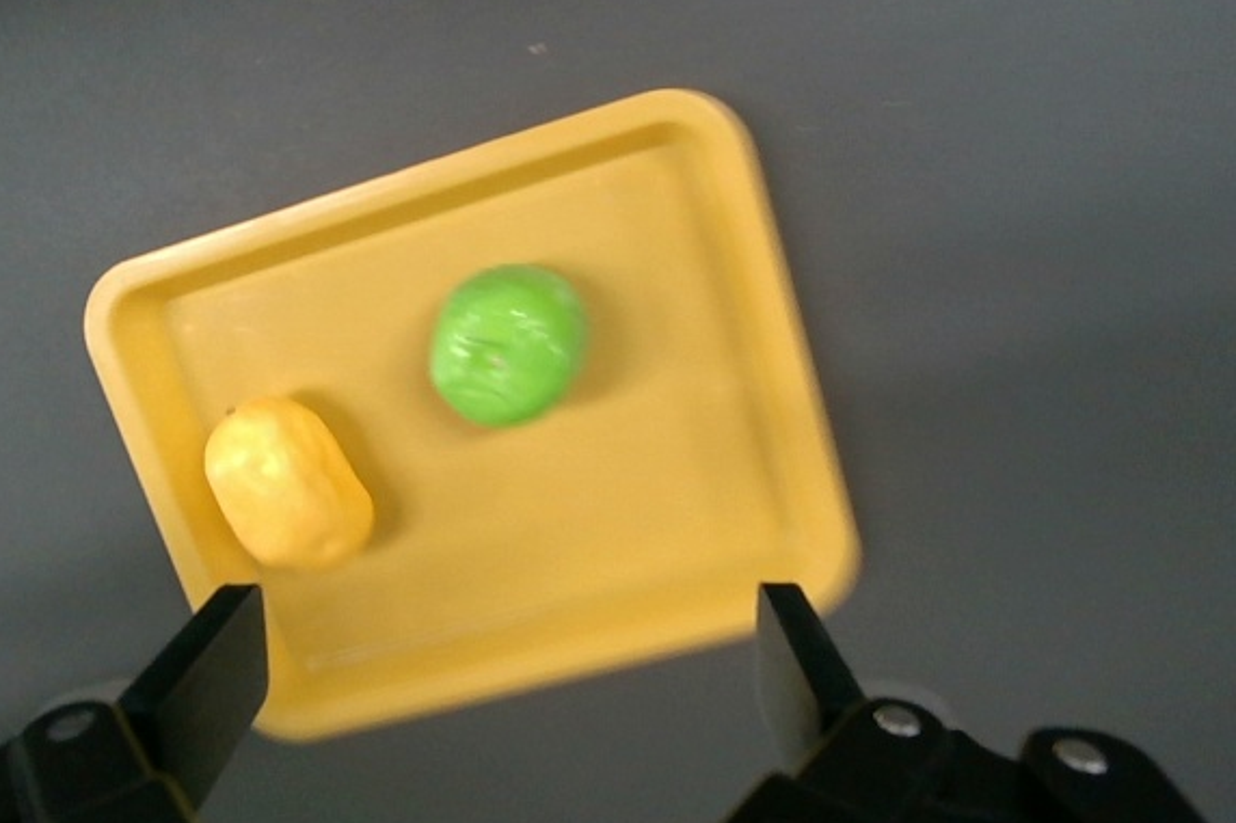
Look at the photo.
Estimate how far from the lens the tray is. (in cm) ~42.1 centimetres
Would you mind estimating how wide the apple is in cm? ~6.5 centimetres
